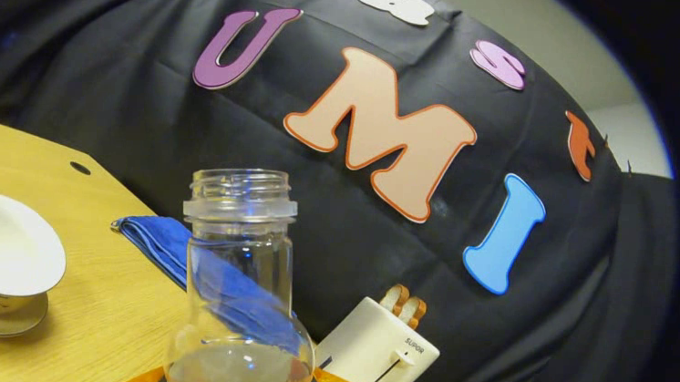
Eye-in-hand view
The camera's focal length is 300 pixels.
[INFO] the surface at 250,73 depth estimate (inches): 25.7
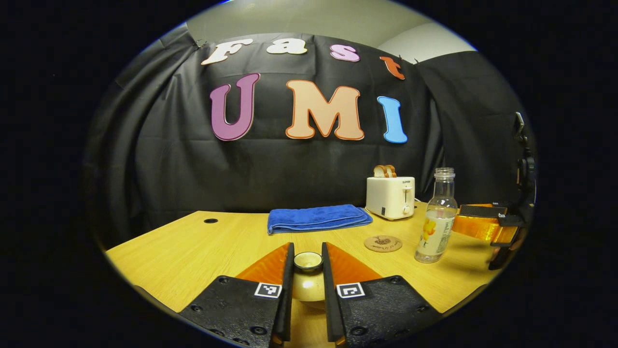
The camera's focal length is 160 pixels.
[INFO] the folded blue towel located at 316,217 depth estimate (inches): 20.7
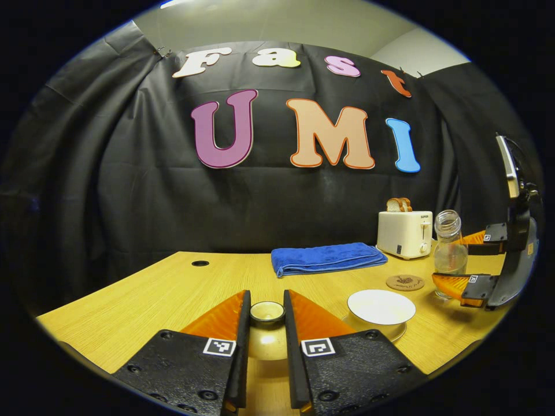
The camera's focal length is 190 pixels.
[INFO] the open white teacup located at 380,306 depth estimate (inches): 6.3
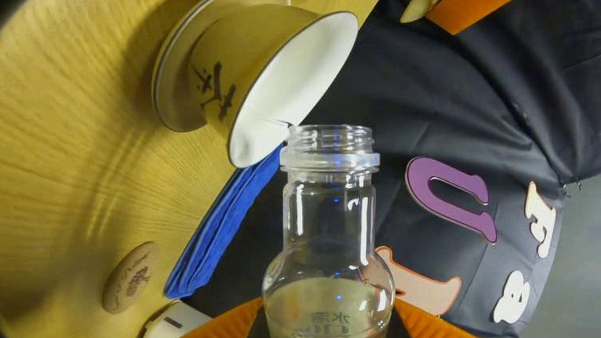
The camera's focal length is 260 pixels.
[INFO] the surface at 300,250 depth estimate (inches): 3.9
